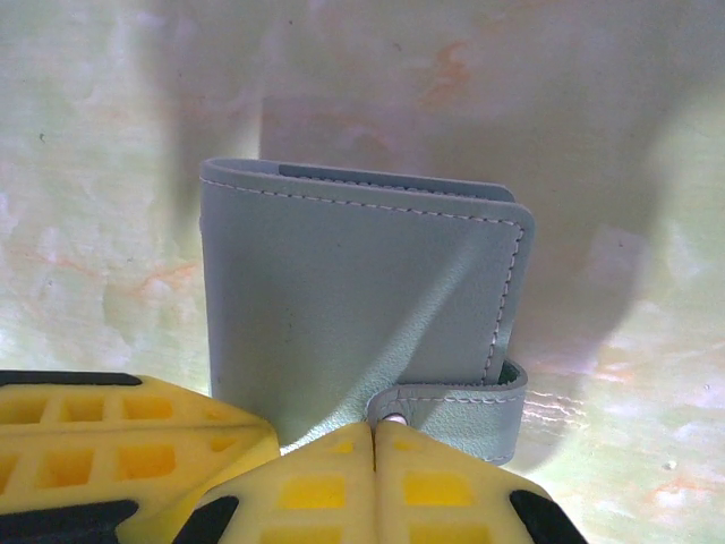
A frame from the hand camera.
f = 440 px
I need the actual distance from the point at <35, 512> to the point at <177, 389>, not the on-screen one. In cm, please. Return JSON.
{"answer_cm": 4.3}
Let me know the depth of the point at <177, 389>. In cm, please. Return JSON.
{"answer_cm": 10.7}
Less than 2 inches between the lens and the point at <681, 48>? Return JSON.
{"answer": false}
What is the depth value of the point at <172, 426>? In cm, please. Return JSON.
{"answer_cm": 9.1}
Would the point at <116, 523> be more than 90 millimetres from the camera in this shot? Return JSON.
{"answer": false}
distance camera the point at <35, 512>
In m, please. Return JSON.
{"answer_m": 0.065}
